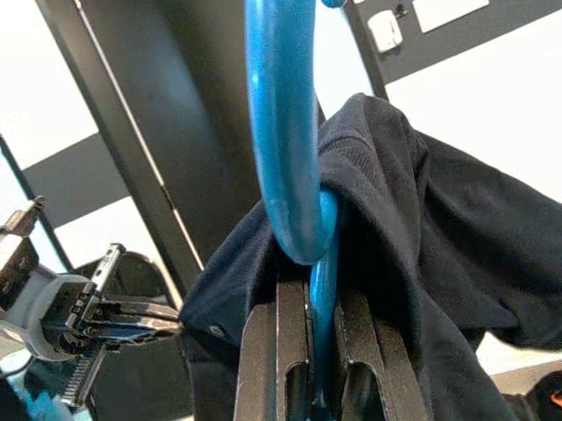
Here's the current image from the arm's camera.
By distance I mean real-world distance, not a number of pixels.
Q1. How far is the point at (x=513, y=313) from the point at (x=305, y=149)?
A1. 20.8 cm

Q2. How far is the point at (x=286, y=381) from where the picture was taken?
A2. 6.3 cm

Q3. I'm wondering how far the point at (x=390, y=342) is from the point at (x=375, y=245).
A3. 2.0 cm

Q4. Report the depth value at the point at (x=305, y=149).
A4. 5.7 cm

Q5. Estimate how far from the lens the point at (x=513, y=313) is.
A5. 20.3 cm

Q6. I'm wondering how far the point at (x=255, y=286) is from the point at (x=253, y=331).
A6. 1.1 cm

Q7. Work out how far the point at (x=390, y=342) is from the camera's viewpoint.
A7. 6.9 cm

